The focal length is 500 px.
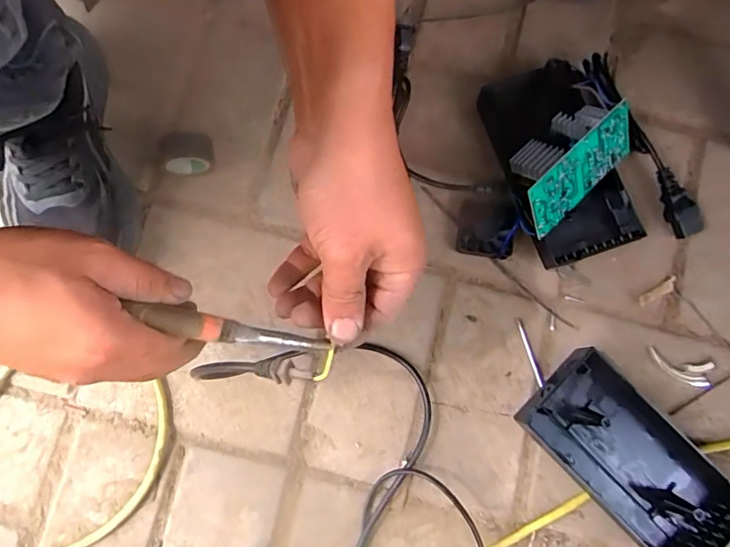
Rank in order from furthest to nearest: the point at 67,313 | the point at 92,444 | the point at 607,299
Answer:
the point at 607,299, the point at 92,444, the point at 67,313

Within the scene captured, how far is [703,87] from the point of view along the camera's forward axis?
50.2cm

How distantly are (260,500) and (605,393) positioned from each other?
305mm

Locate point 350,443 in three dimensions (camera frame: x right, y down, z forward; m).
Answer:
(-0.013, 0.148, 0.439)

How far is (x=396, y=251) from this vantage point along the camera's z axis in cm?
25.2

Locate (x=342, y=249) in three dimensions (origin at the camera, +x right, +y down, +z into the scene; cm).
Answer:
(-1.1, -1.2, 24.5)

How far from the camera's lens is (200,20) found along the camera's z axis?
49.9 centimetres

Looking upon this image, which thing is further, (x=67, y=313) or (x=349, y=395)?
(x=349, y=395)

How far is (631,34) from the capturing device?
0.514 meters

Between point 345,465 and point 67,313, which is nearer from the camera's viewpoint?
point 67,313

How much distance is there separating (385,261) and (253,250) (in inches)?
9.49

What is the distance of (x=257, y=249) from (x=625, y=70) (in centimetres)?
40.4

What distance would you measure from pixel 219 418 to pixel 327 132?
30.1 centimetres

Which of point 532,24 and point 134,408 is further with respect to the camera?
point 532,24

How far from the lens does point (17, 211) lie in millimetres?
411

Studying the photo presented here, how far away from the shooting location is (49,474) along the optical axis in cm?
42.4

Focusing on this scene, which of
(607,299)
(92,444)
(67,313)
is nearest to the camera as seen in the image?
(67,313)

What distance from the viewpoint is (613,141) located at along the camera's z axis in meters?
0.440

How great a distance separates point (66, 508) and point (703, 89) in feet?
2.298

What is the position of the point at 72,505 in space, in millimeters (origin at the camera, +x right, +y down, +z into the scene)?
(-248, 196, 419)

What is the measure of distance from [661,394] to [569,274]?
0.432ft

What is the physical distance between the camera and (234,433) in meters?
0.435

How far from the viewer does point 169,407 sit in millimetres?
436
